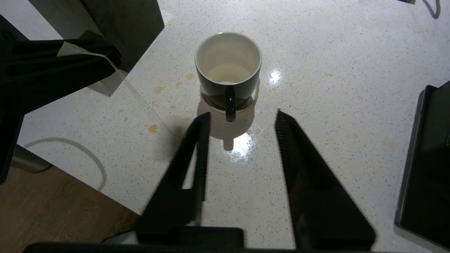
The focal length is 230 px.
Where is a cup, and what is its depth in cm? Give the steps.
Position in the image: (229, 57)
Edge pixels: (208, 97), (246, 36)
Size in pixels = √((246 − 208)² + (97 − 36)²) = 72 px
Real size ≈ 10.1 cm
Distance = focal length × real size ÷ size in pixels = 230 × 10.1 ÷ 72 = 32.3 cm
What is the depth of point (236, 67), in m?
0.36
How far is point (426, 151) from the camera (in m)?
0.30
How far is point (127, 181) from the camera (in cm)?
33.8
